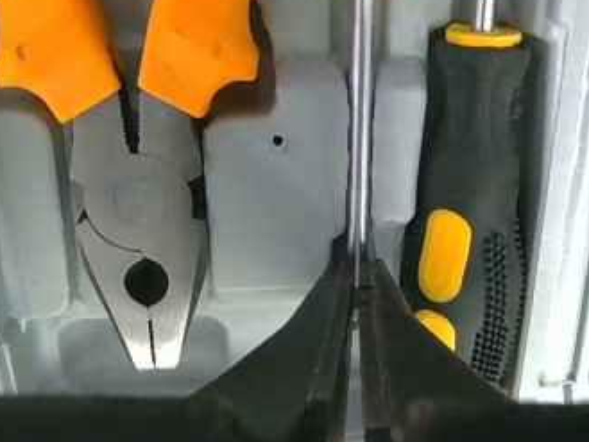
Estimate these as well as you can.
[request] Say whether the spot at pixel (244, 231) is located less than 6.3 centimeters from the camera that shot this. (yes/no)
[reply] No
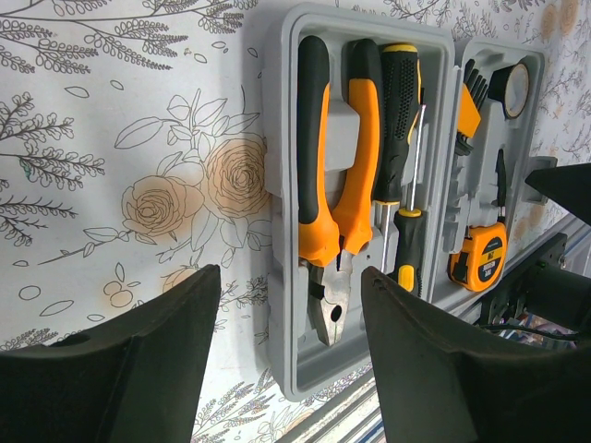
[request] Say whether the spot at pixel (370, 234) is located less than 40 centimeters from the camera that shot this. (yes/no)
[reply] Yes
